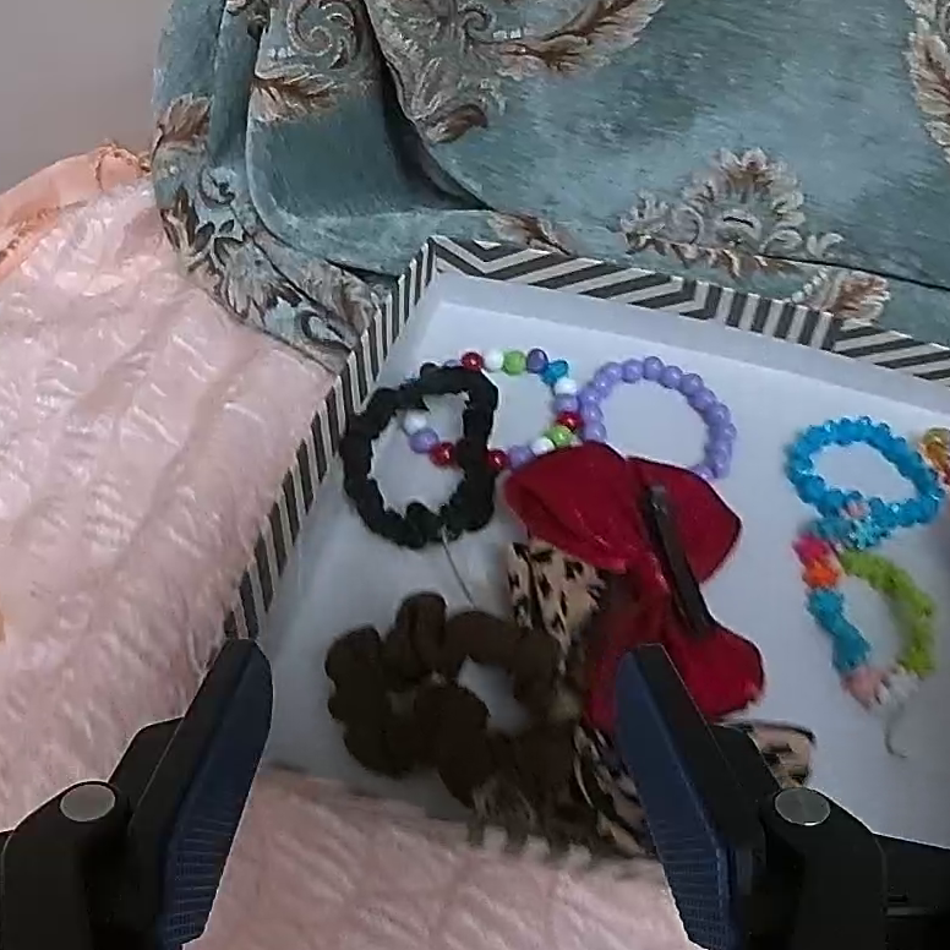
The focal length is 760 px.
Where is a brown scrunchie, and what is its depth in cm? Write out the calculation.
Pixel: (446, 732)
Endpoints: (432, 766), (486, 614)
Size in the image = sqrt((486 - 432)^2 + (766 - 614)^2) = 161 px
Actual size: about 4.5 cm
Distance = focal length * actual size / size in the image = 760 * 4.5 / 161 = 21.2 cm
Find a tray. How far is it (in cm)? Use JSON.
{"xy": [786, 367], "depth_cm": 30.2}
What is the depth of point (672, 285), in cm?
29.5
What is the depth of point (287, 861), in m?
0.189
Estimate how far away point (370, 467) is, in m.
0.268
